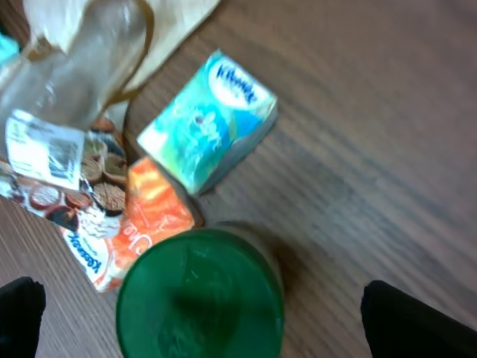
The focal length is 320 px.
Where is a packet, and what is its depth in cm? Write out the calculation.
Pixel: (217, 119)
Opposite edges: (169, 171), (253, 78)
Span in pixels = √((253 - 169)² + (171 - 78)²) = 125 px
True span ≈ 7.1 cm
Distance from the camera = focal length · true span / span in pixels = 320 · 7.1 / 125 = 18.2 cm
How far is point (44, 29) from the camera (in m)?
0.23
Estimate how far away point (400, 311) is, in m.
0.08
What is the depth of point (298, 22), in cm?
21.1
